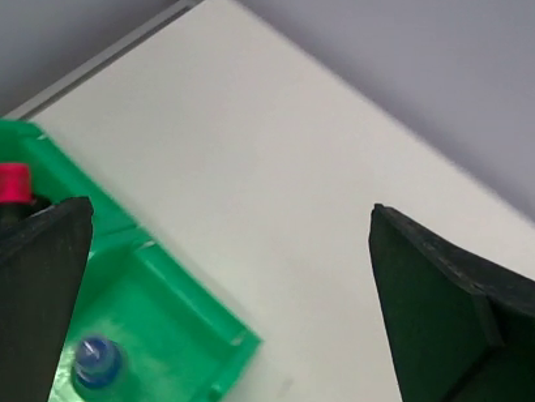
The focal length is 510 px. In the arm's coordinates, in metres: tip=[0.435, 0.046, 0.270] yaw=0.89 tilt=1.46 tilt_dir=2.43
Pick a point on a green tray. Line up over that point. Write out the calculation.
Green tray: pixel (188, 349)
Spot straight below the gripper: (157, 369)
Error right in the picture: about 0.021 m
Error up in the picture: about 0.014 m
Picture right, in the arm's axes = (cos(yaw), sin(yaw)) = (cos(0.89), sin(0.89)) = (0.629, 0.777)
Picture up, in the arm's axes = (-sin(yaw), cos(yaw)) = (-0.777, 0.629)
Move = error right * picture right + error up * picture up = 0.021 * (0.629, 0.777) + 0.014 * (-0.777, 0.629) = (0.002, 0.025) m
Target = tip + move = (0.435, 0.046) + (0.002, 0.025) = (0.437, 0.071) m
Length of the move = sqrt(0.002^2 + 0.025^2) = 0.025 m
Lined up before moving (within 0.02 m)? 0.025 >= 0.02, so no
